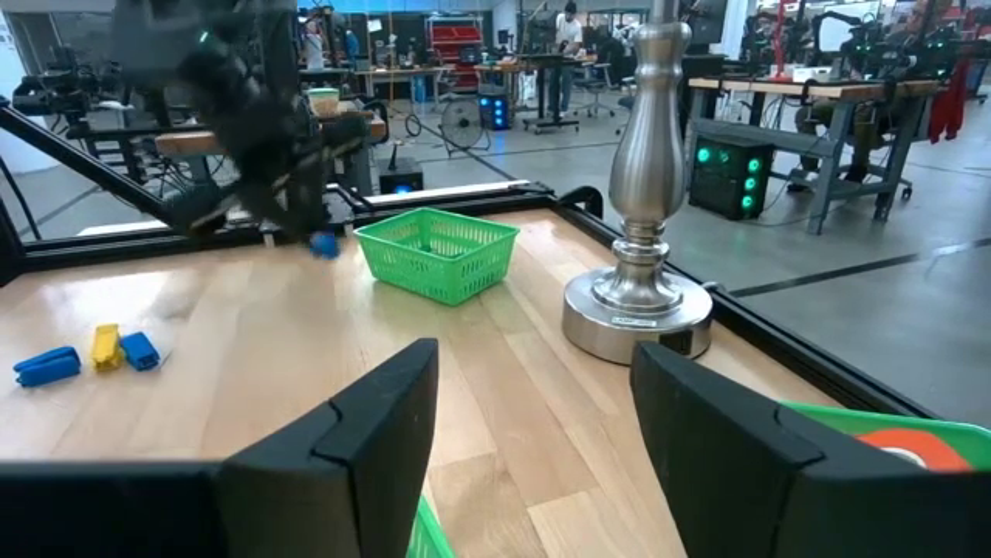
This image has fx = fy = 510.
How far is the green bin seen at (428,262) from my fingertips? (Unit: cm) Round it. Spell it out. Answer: thirty-nine centimetres
